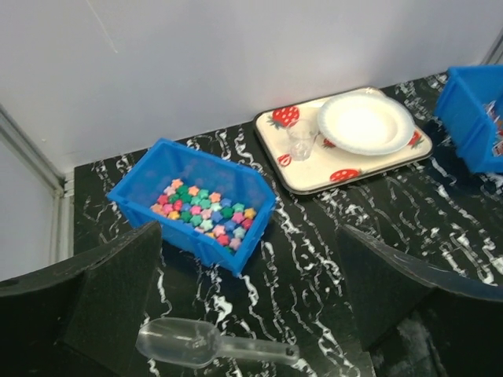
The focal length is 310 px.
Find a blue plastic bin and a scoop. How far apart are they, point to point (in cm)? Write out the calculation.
Blue plastic bin: pixel (168, 161), depth ≈ 59.8 cm
Scoop: pixel (189, 343), depth ≈ 45.3 cm
Offset in the image plane ≈ 29.4 cm
Depth offset = 59.8 − 45.3 = 14.5 cm
Distance = √(offset in the image plane² + depth offset²) = √(29.4² + 14.5²) = 32.8 cm
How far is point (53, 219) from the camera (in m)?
0.64
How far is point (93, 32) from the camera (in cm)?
50.5
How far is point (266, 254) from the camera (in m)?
0.55
